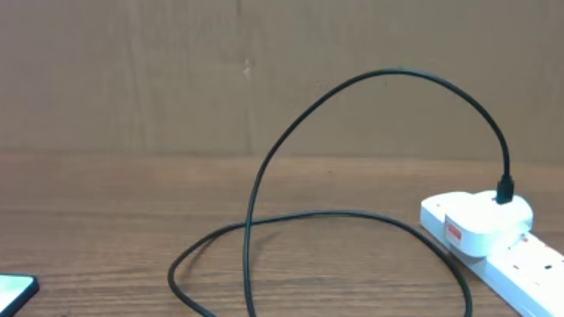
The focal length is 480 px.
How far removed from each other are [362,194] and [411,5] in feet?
0.74

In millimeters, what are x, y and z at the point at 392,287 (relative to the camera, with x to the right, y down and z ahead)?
(90, 106, 384)

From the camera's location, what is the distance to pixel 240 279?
41.3 cm

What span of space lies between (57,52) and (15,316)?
1.259ft

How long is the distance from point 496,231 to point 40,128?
0.62 meters

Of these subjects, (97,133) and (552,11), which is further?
(97,133)

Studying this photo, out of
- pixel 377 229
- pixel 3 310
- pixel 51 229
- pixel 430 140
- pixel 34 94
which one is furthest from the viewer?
pixel 34 94

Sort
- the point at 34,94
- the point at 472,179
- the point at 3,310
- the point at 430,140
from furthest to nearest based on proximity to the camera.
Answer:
the point at 34,94 → the point at 430,140 → the point at 472,179 → the point at 3,310

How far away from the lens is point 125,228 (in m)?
0.50

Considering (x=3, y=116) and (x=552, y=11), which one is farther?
(x=3, y=116)

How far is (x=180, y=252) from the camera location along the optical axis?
18.05 inches

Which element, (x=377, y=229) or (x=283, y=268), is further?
(x=377, y=229)

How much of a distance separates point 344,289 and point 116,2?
0.46 m

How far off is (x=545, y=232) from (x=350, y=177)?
0.738 feet

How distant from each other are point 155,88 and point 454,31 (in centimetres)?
38.3

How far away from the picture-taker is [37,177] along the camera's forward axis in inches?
25.11

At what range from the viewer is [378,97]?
1.962 feet

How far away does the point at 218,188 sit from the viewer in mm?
576

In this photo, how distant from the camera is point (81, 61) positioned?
2.172 feet

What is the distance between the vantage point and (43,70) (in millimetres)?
678

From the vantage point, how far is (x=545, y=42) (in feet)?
1.75

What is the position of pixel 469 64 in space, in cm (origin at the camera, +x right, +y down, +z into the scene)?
(22.4, -11.2, 56.0)

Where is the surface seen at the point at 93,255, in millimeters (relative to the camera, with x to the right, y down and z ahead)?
(-174, 90, 465)
